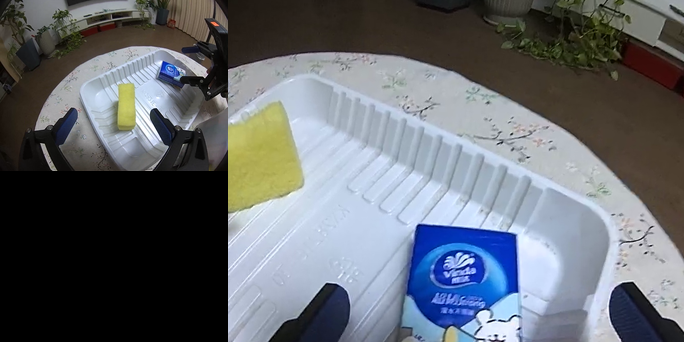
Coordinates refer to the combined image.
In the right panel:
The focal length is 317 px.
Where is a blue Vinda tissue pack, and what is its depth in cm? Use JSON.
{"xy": [464, 304], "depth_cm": 12.9}
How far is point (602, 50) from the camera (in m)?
1.294
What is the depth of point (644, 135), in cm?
108.1
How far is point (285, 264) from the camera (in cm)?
15.3
